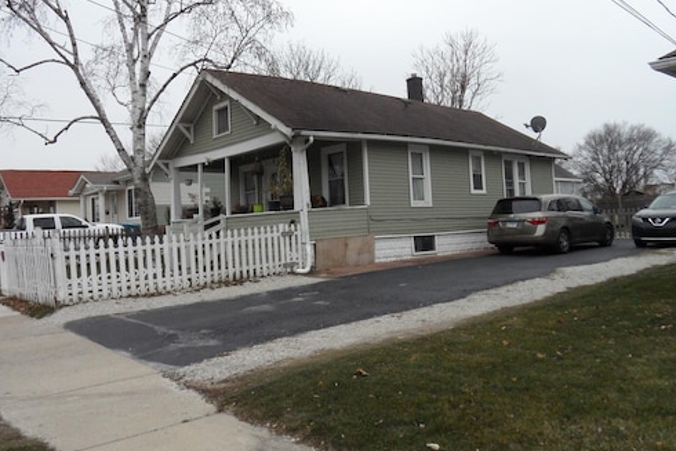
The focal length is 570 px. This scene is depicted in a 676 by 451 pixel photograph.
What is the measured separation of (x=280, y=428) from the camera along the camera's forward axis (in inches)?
167

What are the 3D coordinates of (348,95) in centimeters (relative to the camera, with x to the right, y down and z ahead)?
(34, -429, 1859)

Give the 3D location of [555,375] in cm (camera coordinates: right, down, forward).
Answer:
(176, 122, 469)

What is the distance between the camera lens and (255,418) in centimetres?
448

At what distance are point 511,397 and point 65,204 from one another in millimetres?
45597

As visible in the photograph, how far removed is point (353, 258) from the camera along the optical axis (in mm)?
14767

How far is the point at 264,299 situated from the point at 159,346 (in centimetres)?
315

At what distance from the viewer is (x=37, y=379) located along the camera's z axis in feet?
19.7

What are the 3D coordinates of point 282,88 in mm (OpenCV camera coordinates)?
(-1684, -4117, 16915)

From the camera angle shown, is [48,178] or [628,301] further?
[48,178]

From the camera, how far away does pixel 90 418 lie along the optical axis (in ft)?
15.5

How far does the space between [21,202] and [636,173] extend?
2686 inches

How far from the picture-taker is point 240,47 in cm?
1918

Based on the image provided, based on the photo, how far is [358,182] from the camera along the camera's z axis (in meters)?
15.3

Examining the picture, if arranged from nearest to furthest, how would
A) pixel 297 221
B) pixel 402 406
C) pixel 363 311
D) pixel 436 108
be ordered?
pixel 402 406, pixel 363 311, pixel 297 221, pixel 436 108

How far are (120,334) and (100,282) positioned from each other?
10.3 feet

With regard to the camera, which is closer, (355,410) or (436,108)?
(355,410)

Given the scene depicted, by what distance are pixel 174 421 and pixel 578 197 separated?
48.7 feet

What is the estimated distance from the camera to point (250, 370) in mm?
5752

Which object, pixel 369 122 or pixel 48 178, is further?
pixel 48 178

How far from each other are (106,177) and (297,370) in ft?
111

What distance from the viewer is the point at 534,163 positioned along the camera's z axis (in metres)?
21.6

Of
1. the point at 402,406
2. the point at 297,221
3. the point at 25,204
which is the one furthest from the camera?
the point at 25,204
